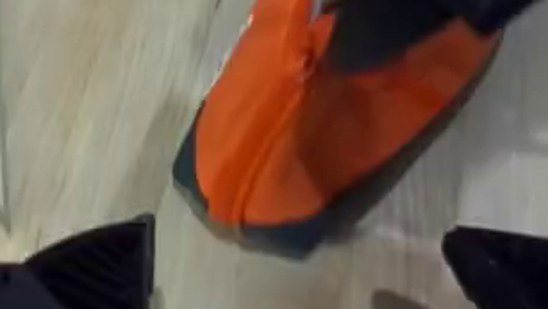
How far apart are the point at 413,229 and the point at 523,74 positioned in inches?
4.15

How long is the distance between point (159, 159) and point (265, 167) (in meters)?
0.089

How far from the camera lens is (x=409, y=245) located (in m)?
0.314

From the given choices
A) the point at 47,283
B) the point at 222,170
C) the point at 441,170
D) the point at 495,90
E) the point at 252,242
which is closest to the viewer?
the point at 47,283

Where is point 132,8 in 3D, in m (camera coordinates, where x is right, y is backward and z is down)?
(-0.080, -0.369, -0.084)

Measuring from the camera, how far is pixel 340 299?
0.984ft

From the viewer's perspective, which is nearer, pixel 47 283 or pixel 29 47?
pixel 47 283

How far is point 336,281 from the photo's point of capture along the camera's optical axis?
0.304 meters

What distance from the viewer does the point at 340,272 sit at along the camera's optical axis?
30.6 cm

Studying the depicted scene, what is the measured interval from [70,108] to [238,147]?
0.422 ft

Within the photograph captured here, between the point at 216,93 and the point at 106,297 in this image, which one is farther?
the point at 216,93

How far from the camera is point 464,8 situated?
147mm

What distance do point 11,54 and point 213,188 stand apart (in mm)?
164

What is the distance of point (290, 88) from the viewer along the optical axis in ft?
0.774

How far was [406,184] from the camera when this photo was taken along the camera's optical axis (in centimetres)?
32.8

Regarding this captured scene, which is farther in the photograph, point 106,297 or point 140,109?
point 140,109

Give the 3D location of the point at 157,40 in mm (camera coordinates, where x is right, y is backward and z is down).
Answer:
(-64, -359, -63)

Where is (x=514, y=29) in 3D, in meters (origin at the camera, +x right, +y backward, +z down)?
(0.123, -0.373, -0.064)

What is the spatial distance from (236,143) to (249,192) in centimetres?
2.3

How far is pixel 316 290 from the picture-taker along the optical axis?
11.86 inches

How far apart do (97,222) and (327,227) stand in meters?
0.110

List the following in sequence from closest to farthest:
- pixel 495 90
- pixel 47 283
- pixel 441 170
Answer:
pixel 47 283, pixel 441 170, pixel 495 90

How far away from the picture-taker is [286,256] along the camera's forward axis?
1.007 feet
